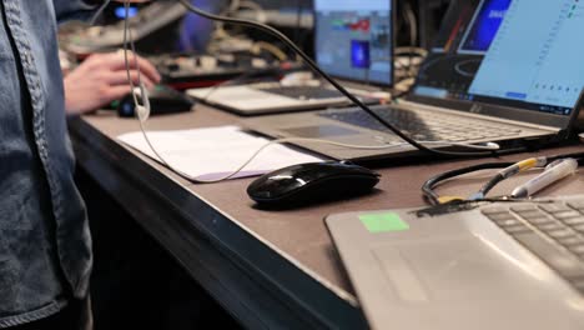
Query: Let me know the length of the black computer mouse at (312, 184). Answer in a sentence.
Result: The physical length of the black computer mouse at (312, 184) comes to roughly 0.12 m.
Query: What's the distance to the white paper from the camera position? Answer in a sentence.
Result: The image puts the white paper at a depth of 1.20 m.
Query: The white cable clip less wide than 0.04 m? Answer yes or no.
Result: yes
